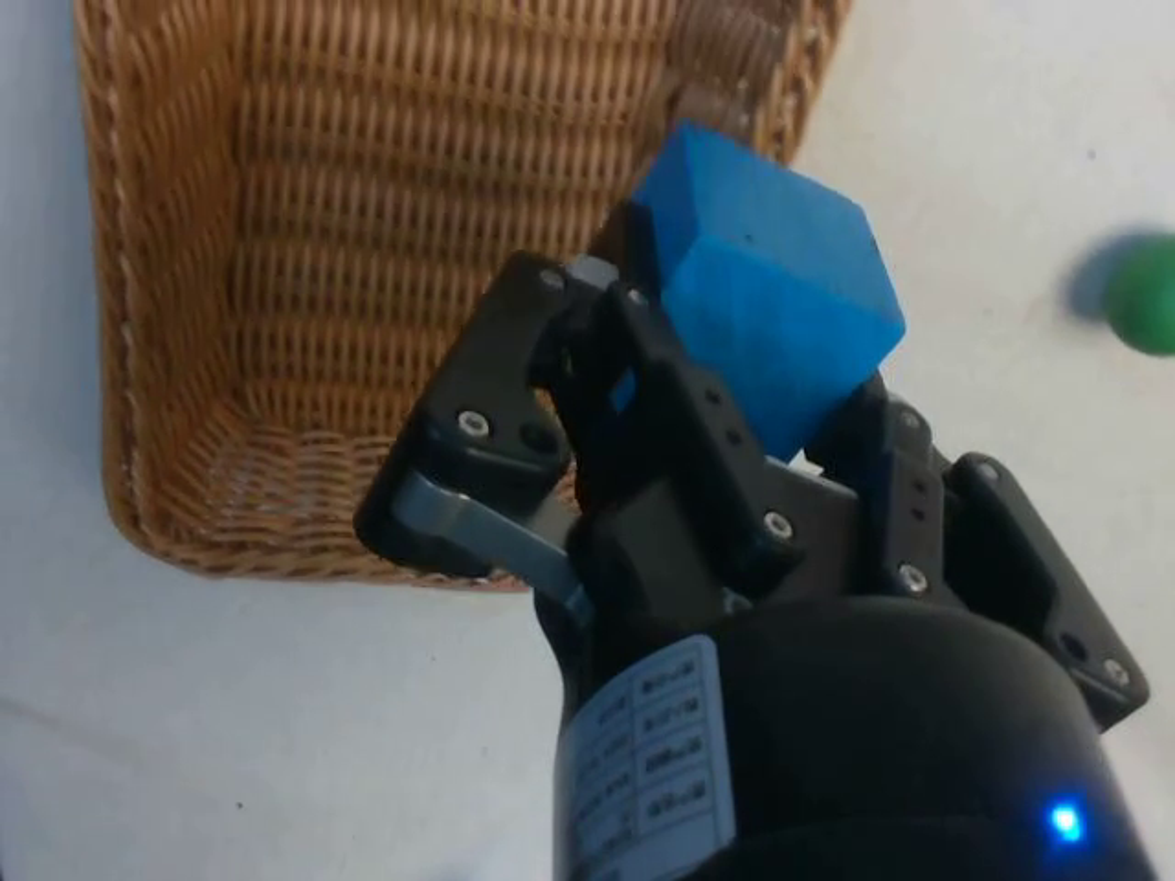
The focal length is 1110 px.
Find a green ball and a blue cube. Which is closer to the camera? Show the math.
Green ball: at (1141, 292), depth ≈ 39.2 cm
Blue cube: at (777, 289), depth ≈ 19.7 cm
Comparison: 19.7 < 39.2
Answer: blue cube
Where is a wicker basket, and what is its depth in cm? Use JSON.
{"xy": [320, 173], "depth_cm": 35.6}
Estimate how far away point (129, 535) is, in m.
0.37
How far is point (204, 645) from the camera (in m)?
0.51
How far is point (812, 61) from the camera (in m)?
0.30
